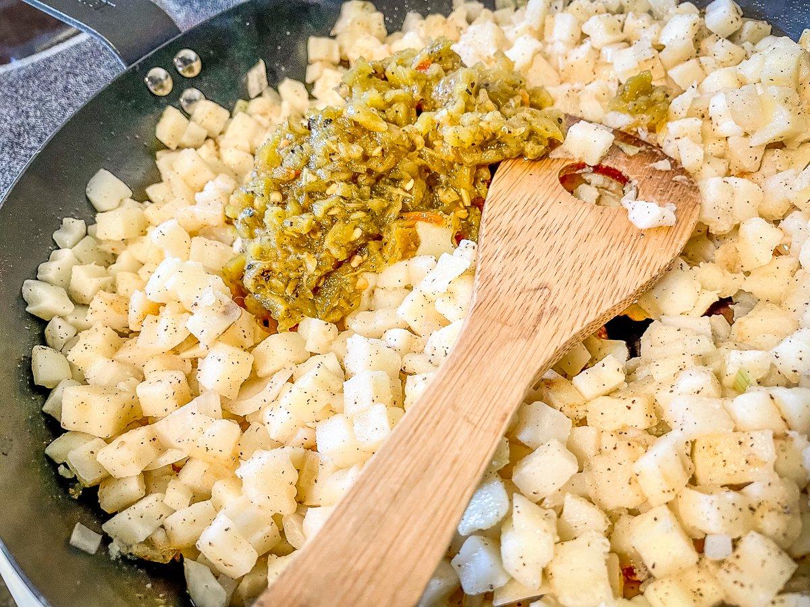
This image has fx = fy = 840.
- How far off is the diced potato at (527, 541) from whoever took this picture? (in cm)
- 14.7 cm
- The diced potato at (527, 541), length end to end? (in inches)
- 0.6 in
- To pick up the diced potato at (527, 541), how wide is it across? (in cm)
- 1.0 cm
